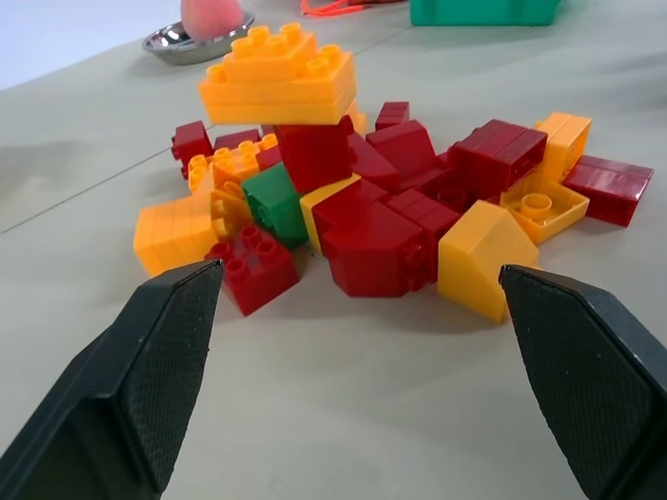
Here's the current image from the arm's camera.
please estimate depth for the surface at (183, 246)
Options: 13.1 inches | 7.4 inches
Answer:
7.4 inches
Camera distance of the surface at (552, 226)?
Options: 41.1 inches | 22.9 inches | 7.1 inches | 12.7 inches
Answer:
7.1 inches
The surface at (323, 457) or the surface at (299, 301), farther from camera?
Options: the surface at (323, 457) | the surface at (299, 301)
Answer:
the surface at (299, 301)
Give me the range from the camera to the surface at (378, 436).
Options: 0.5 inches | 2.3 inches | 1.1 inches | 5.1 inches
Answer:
5.1 inches
